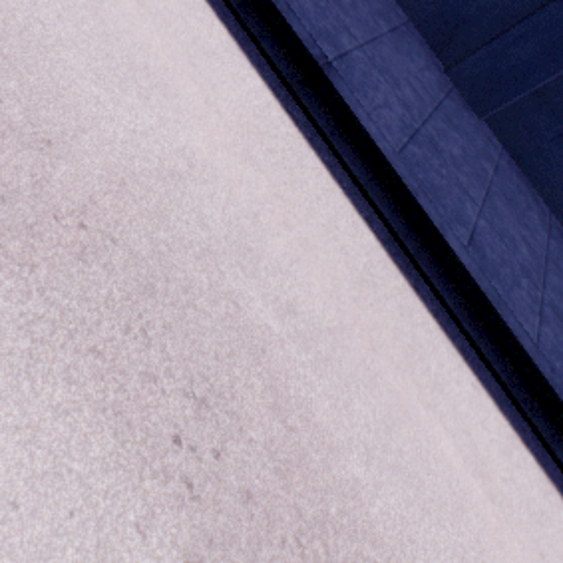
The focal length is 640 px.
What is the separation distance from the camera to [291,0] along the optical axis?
6.83m

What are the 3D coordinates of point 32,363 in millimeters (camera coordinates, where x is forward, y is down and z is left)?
(3037, 388, 1212)

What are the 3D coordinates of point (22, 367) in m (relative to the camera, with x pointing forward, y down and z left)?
(2.99, 0.40, 1.24)

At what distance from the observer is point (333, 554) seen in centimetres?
418

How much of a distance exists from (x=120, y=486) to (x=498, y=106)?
29.2 ft

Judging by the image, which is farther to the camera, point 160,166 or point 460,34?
point 460,34

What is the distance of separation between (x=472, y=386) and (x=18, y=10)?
5.19 m

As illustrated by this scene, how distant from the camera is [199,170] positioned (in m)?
4.70

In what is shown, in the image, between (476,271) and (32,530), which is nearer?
(32,530)

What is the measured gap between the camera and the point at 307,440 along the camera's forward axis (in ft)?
14.5

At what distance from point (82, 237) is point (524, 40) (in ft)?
27.4

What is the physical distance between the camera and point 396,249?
667 cm

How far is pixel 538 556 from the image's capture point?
20.0 feet

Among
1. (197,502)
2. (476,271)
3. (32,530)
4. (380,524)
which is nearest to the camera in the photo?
(32,530)

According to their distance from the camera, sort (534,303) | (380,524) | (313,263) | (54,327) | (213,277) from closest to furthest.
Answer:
(54,327) < (213,277) < (380,524) < (313,263) < (534,303)

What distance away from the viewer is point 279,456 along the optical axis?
4.15 m

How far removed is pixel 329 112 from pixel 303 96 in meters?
0.42

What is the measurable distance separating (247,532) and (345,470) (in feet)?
3.46

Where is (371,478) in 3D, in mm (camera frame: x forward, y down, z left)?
(4772, 1276, -549)

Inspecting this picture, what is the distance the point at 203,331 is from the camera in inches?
160

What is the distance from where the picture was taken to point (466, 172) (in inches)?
339

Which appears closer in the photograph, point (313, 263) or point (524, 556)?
point (313, 263)

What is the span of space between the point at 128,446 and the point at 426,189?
16.2 feet
